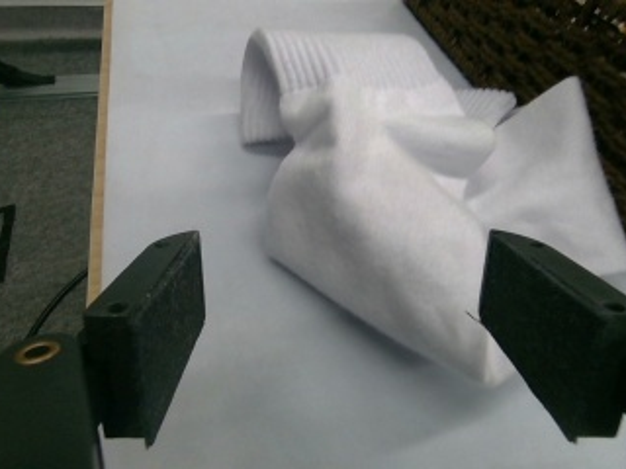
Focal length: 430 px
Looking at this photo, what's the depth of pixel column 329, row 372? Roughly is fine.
about 0.14 m

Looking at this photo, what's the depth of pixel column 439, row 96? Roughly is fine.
about 0.19 m

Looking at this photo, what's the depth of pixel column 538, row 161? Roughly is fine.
about 0.18 m

